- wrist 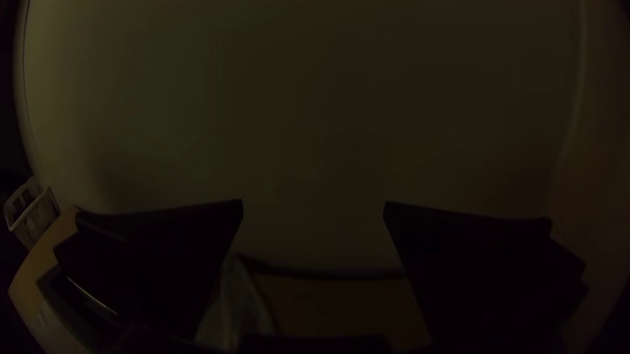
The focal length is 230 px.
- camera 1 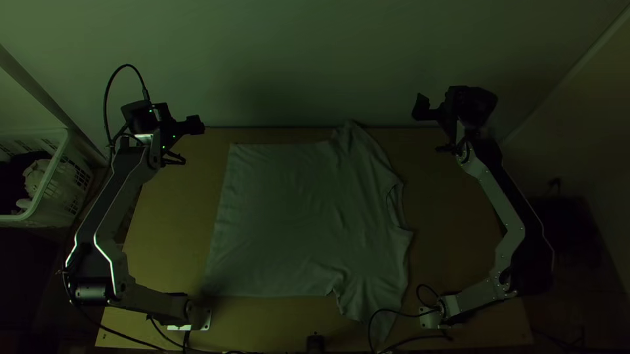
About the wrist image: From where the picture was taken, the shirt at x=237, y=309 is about 0.30 metres away.
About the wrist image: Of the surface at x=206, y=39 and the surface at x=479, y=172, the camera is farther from the surface at x=479, y=172.
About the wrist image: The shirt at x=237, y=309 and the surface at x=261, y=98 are 0.35 metres apart.
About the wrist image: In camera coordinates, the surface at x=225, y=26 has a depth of 0.24 metres.
